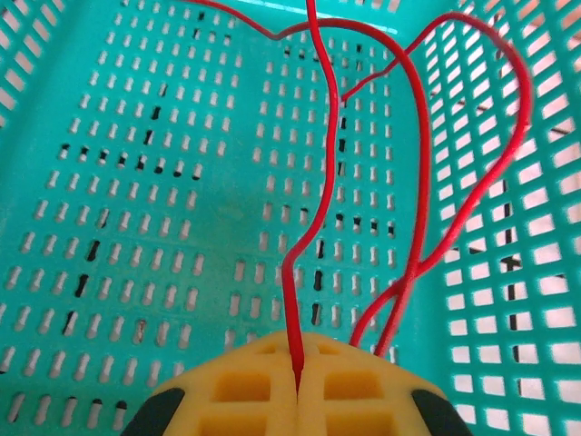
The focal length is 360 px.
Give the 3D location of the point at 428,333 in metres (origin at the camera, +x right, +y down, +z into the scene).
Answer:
(0.062, 0.051, 0.159)

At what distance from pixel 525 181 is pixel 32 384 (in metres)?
0.201

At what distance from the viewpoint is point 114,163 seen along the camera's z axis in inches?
6.66

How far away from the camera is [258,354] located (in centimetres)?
7.8

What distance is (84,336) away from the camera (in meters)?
0.140

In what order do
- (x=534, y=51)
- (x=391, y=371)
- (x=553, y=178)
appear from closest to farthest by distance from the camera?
(x=391, y=371), (x=553, y=178), (x=534, y=51)

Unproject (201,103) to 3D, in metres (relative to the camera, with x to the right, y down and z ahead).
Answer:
(-0.046, -0.062, 0.191)

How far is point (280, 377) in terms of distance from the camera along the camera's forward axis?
6.9 cm

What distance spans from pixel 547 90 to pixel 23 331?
223 millimetres

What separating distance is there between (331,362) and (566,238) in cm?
9.4

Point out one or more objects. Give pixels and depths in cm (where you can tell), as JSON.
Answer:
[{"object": "red cable", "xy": [313, 228]}, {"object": "green basket", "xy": [137, 182], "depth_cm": 16.8}]

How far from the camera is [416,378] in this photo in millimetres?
68

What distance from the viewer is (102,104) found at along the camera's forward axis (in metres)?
0.183

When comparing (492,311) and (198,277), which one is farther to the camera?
(198,277)

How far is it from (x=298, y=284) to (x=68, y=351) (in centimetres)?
9.5

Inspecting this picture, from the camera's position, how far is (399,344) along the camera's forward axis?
158 mm

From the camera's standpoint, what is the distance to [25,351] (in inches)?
5.28

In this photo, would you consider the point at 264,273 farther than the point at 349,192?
No
